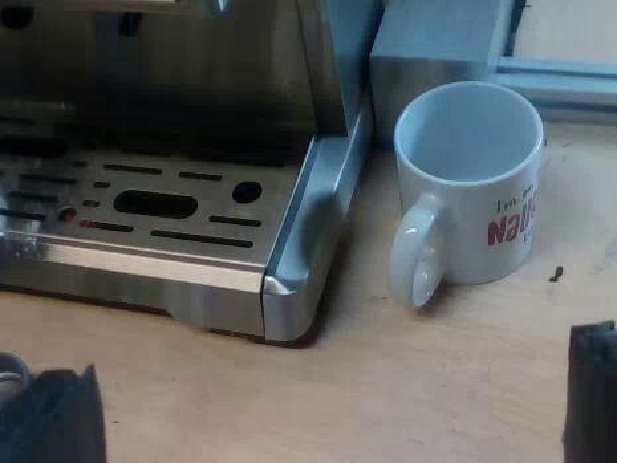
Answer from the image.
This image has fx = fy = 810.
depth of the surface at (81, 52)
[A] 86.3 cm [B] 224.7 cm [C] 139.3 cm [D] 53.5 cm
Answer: [D] 53.5 cm
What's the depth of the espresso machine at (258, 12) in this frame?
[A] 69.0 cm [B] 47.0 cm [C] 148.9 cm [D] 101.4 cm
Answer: [B] 47.0 cm
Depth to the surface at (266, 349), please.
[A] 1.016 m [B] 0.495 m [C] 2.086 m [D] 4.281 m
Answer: [B] 0.495 m
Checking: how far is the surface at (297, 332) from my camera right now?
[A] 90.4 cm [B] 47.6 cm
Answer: [B] 47.6 cm
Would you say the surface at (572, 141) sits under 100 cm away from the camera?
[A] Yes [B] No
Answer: [A] Yes
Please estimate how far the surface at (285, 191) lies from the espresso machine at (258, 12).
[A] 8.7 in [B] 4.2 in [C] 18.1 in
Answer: [B] 4.2 in
